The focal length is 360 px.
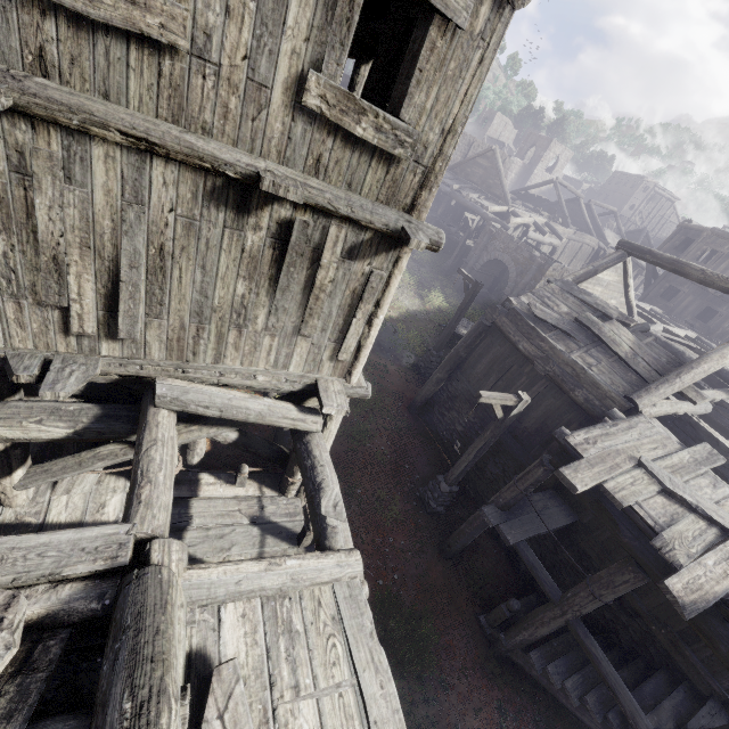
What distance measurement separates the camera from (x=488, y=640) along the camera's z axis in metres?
8.82

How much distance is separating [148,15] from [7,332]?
11.6 feet

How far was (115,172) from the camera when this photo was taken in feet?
11.5

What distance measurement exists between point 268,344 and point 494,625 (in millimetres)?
8588

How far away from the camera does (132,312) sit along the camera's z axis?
428cm

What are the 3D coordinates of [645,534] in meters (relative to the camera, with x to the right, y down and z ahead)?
(4.78, 2.90, 6.21)

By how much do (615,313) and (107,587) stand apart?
12.5 m

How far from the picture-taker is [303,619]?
12.2ft

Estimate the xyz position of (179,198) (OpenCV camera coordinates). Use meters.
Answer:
(-1.94, -1.73, 3.81)

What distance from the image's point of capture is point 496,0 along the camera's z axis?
11.8ft

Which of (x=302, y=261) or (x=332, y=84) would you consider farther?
(x=302, y=261)

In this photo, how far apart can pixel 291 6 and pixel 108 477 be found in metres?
7.17

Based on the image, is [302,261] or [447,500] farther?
[447,500]

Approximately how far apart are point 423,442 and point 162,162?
38.2 ft

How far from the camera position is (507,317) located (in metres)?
11.5

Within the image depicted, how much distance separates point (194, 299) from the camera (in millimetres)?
4523

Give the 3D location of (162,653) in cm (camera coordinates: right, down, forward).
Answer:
(-130, 185, 234)

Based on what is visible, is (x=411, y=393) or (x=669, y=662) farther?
(x=411, y=393)

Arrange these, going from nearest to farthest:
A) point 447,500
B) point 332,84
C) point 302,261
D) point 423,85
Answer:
point 332,84 < point 423,85 < point 302,261 < point 447,500

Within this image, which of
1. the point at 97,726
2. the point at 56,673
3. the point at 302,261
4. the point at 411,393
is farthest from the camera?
the point at 411,393

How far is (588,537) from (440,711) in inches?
203

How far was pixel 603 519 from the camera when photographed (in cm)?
697

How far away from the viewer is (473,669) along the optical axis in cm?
820
